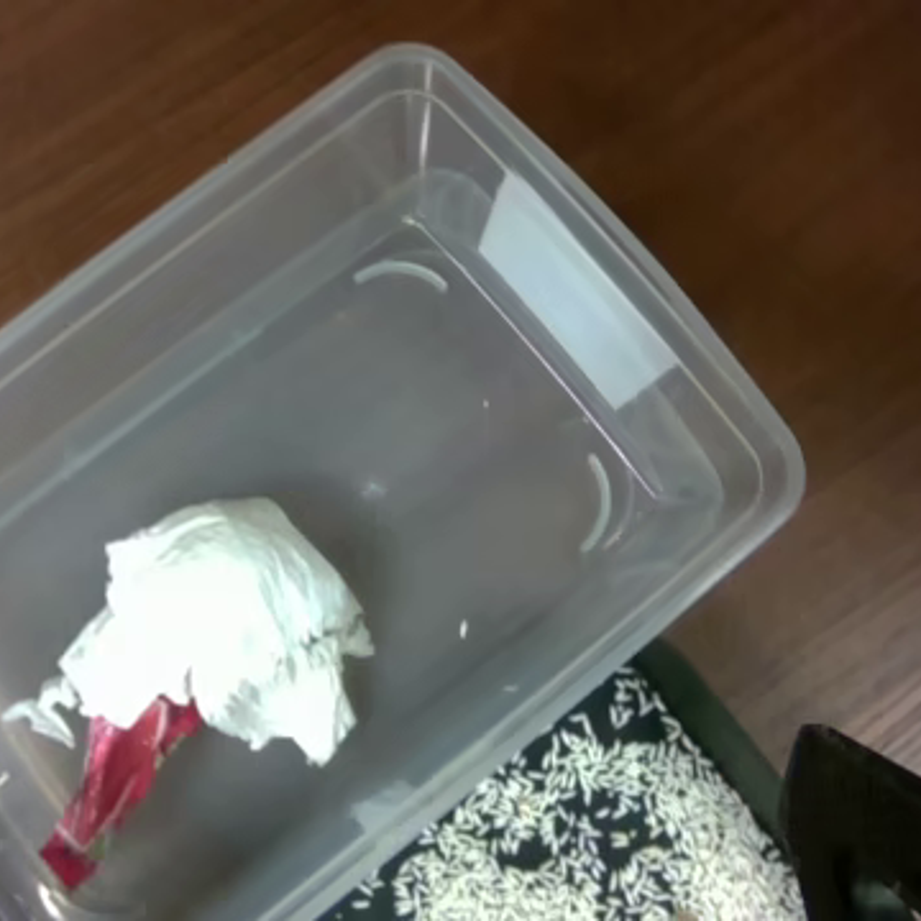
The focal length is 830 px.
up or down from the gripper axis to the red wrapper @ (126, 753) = Down
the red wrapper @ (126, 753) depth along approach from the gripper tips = 16 cm
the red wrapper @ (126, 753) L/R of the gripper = Left
